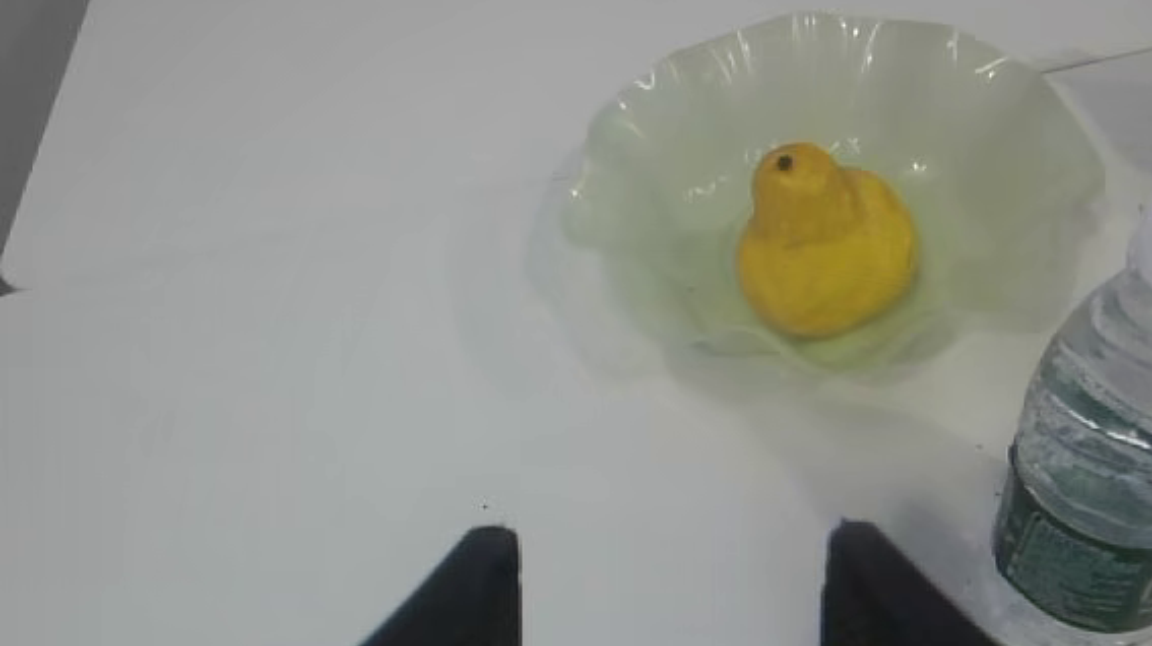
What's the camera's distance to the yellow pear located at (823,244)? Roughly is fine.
around 39 cm

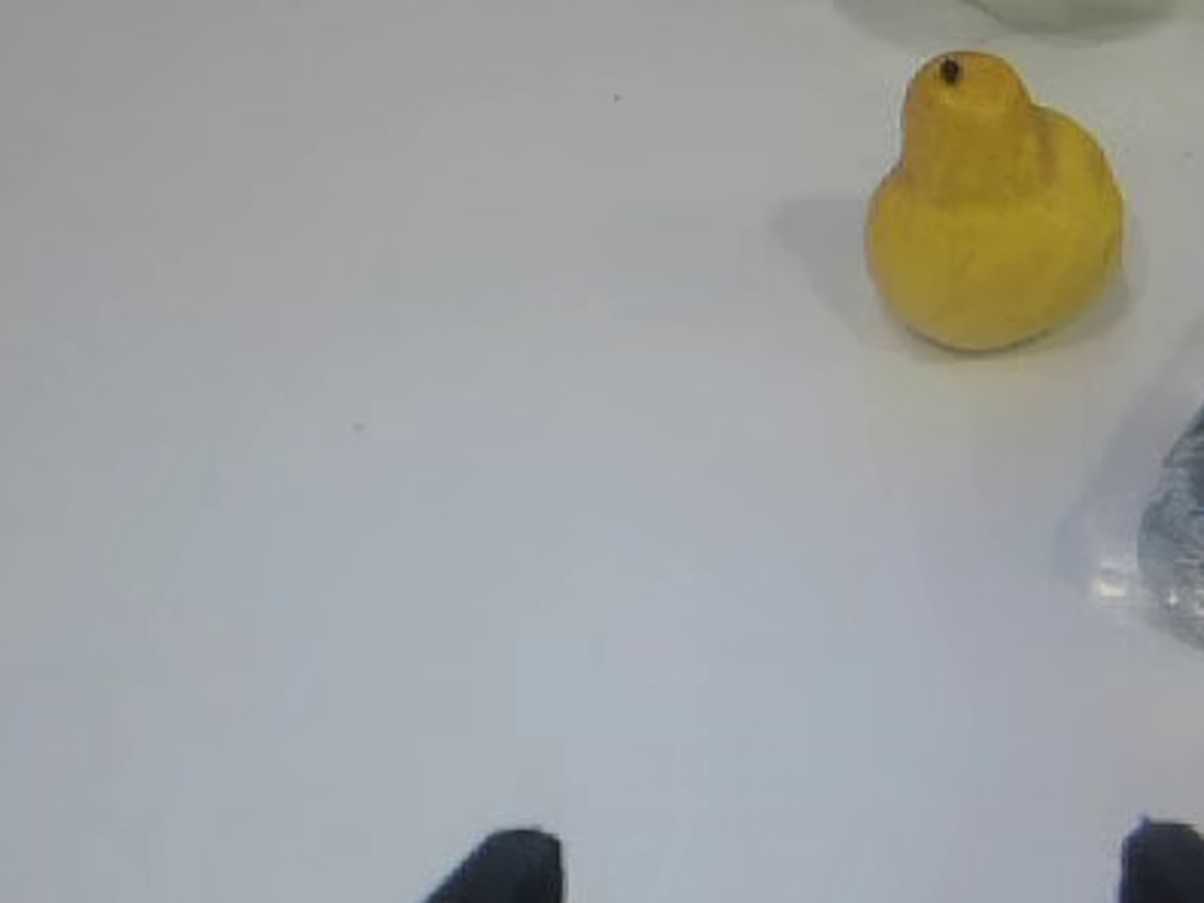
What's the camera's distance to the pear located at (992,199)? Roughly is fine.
around 41 cm

